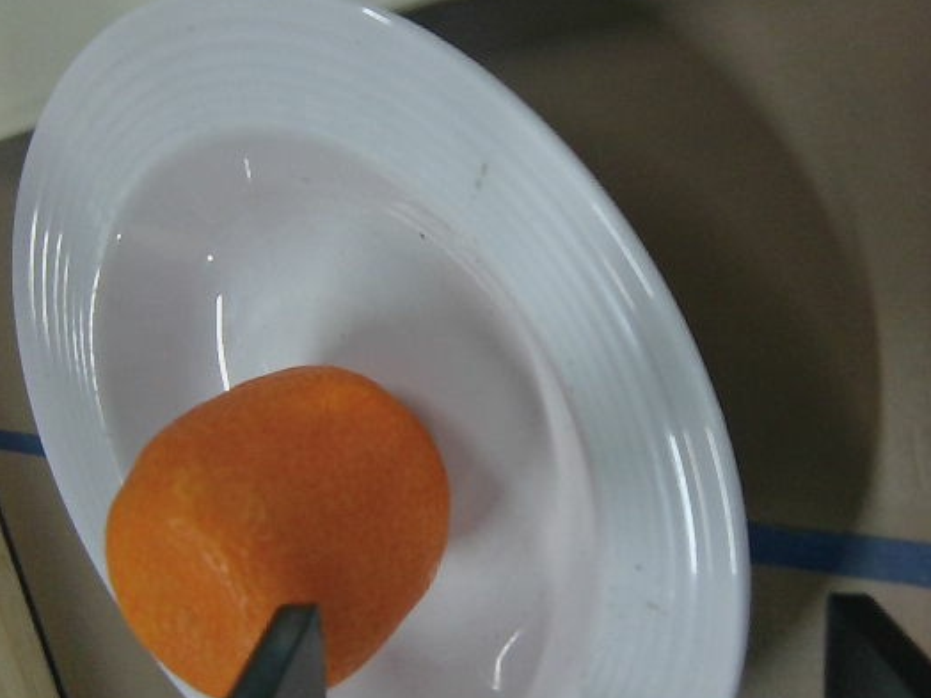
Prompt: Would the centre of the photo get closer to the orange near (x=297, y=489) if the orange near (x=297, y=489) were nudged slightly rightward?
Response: Yes.

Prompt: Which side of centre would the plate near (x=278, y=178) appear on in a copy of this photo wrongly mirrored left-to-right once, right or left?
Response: Right.

